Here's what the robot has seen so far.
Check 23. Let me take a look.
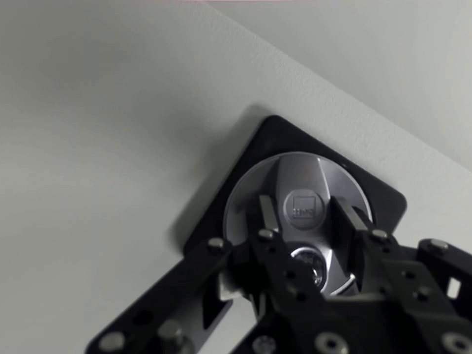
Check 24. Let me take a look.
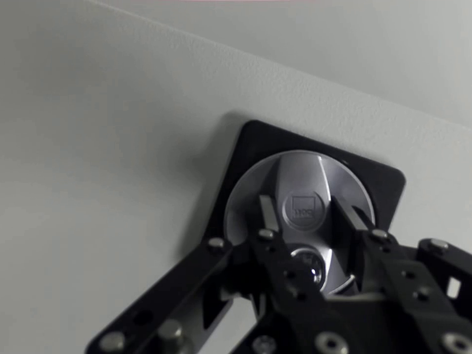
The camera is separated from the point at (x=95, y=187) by 199mm.
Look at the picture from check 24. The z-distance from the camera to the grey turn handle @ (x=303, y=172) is 177mm.
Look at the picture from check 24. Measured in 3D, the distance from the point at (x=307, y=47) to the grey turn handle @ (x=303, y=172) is 87mm.
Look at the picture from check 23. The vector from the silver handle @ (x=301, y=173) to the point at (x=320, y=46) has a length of 92mm.
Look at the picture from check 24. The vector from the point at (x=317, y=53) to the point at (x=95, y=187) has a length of 160mm.
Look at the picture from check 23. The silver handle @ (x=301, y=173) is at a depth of 171mm.
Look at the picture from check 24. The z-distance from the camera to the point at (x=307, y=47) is 212mm.
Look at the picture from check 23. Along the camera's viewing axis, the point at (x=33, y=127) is 207mm out.
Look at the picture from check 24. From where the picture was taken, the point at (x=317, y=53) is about 213mm away.
